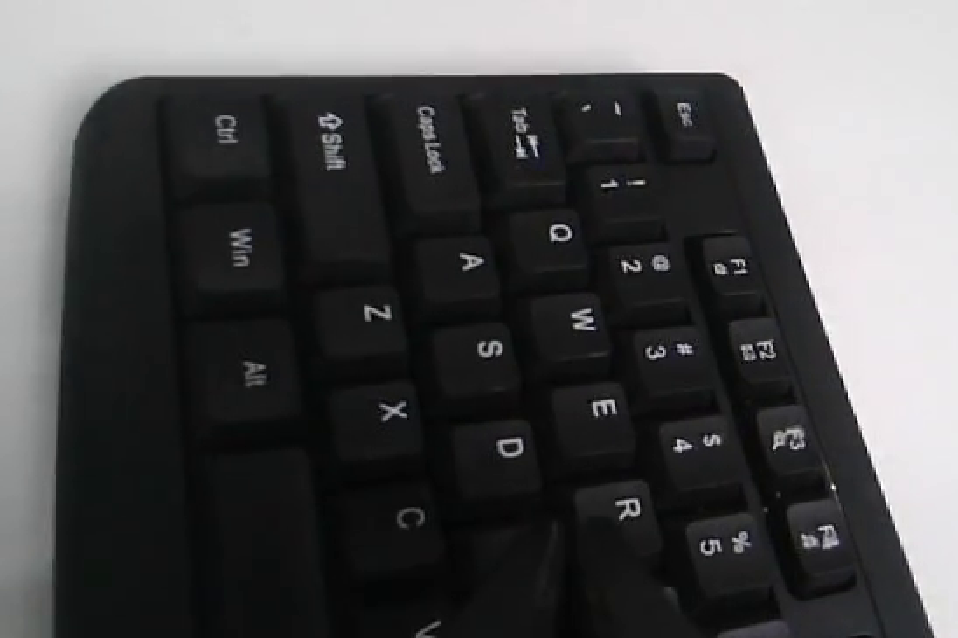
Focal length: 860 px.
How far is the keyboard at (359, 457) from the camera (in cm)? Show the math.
Real span: about 14.7 cm
Edges: (58, 457), (867, 457)
Span in pixels = 867 - 58 = 809 px
Distance = focal length * real span / span in pixels = 860 * 14.7 / 809 = 15.6 cm
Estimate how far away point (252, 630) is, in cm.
13.1
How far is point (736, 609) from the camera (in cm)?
15.5
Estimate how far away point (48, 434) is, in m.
0.15
